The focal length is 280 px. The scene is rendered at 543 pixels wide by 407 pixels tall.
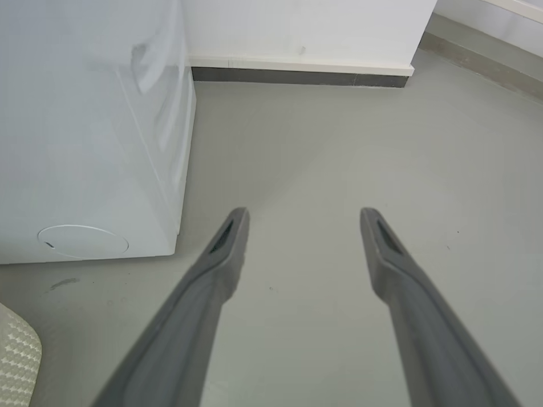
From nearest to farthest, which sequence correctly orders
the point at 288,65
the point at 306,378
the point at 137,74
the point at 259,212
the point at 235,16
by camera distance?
the point at 137,74, the point at 306,378, the point at 259,212, the point at 235,16, the point at 288,65

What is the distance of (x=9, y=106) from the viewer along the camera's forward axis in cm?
24.7

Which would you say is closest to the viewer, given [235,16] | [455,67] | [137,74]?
[137,74]

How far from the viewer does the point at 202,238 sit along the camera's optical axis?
554 millimetres

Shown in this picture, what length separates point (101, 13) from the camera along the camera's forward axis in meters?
0.251

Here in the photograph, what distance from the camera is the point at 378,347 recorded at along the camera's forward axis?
1.450 feet

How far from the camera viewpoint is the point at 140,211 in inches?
15.31

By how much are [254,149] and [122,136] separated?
0.428 meters

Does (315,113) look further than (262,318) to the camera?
Yes

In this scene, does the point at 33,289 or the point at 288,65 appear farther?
the point at 288,65

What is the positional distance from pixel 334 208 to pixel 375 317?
0.234m

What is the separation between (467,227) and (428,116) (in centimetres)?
41.1

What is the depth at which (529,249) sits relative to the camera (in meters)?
0.550

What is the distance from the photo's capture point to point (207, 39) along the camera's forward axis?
2.565ft

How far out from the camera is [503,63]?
3.160 feet

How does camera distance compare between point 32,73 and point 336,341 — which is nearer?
point 32,73

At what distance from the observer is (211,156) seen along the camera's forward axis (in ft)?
2.257

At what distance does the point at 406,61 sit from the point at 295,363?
90.4cm

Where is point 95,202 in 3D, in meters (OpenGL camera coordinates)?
(-0.213, 0.002, -0.361)

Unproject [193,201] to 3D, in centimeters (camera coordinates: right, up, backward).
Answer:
(-16.2, 0.5, -60.6)

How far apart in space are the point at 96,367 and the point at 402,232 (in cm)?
57.5

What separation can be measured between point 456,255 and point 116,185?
1.994ft

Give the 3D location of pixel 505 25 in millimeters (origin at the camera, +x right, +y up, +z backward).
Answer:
(1011, 773, -1079)
